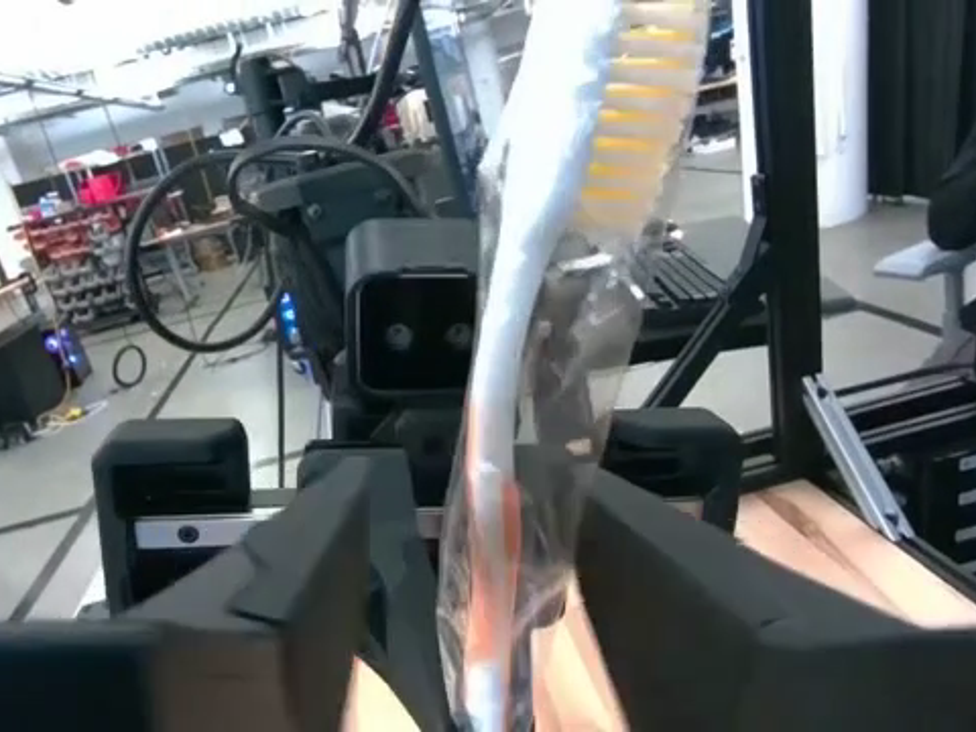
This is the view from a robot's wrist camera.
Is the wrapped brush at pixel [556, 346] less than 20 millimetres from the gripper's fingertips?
Nope
